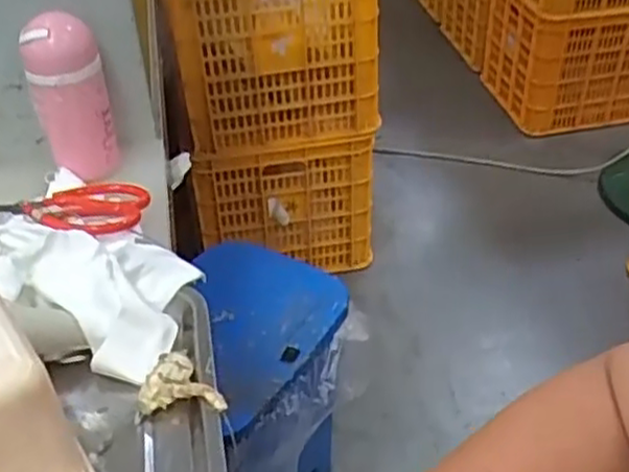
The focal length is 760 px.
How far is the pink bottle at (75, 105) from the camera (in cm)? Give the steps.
Edges: (49, 11), (91, 180)
Physical size ≈ 17.4 cm
Size in pixels = sqrt((91 - 49)^2 + (180 - 11)^2) = 174 px
Depth = focal length * physical size / size in pixels = 760 * 17.4 / 174 = 76.0 cm
